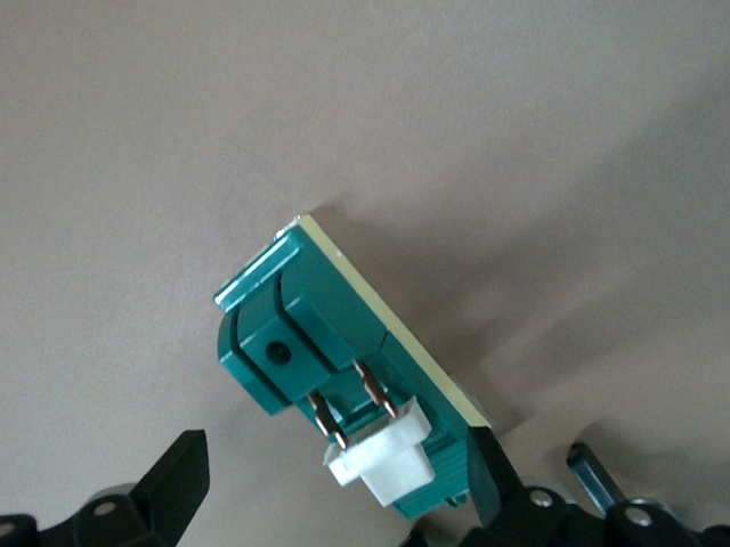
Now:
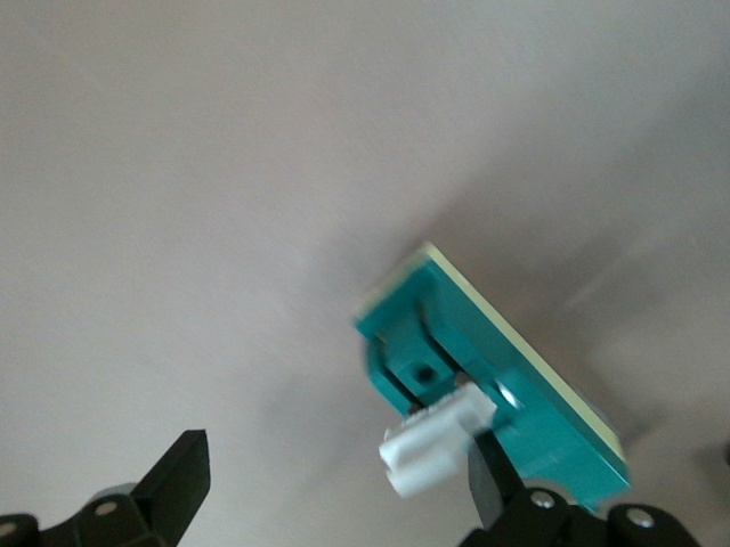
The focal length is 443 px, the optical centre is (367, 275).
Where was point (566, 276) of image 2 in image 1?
[448, 255]
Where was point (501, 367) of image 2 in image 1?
[363, 347]
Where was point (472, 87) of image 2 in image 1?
[354, 37]
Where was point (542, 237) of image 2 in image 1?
[424, 211]
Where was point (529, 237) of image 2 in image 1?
[411, 210]
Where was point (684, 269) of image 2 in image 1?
[564, 253]
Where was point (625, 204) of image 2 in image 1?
[509, 180]
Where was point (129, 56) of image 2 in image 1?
out of view
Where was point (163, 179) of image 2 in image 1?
[3, 118]
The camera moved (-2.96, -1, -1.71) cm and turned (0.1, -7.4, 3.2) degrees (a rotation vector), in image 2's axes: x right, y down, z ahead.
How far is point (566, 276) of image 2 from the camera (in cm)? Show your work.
Match in image 1: (448, 255)
Lens distortion: small
With the camera's turn undone = (448, 255) rotated by (-0.1, 7.4, -3.2) degrees = (508, 249)
Disparity in x = 508 - 566 = -58 px
Pixels from centre = 508 - 367 = 141 px
Depth = (focal length * move right - pixels from centre * move ahead) / disparity = (443 * (-2.96) - 141 * (-1.71)) / (-58) = (-1311.28 - (-241.11)) / (-58) = -1070.17 / (-58) = 18.5 cm
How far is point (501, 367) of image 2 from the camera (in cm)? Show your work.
Match in image 1: (363, 347)
Lens distortion: small
With the camera's turn undone = (363, 347) rotated by (-0.1, 7.4, -3.2) degrees = (425, 347)
Disparity in x = 425 - 501 = -76 px
Pixels from centre = 425 - 367 = 58 px
Depth = (focal length * move right - pixels from centre * move ahead) / disparity = (443 * (-2.96) - 58 * (-1.71)) / (-76) = (-1311.28 - (-99.18)) / (-76) = -1212.1 / (-76) = 15.9 cm
